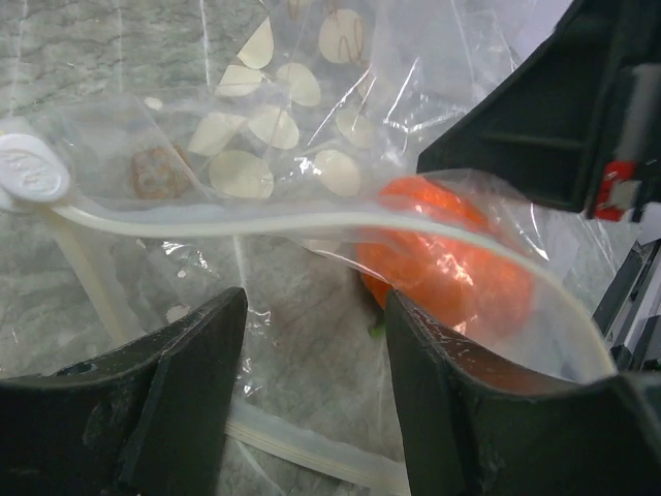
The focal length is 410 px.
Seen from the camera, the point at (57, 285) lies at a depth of 13 centimeters.
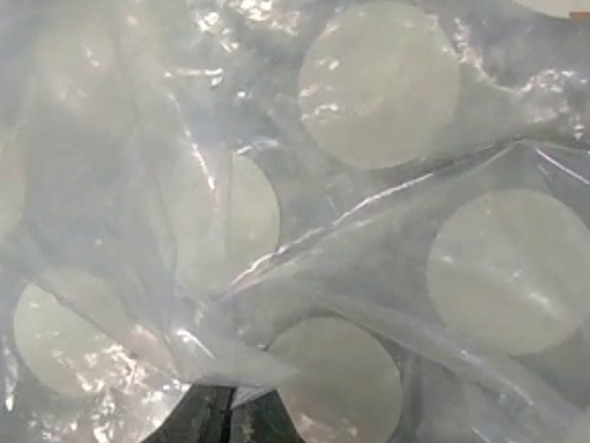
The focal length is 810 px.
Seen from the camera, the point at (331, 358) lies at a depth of 15 centimeters.
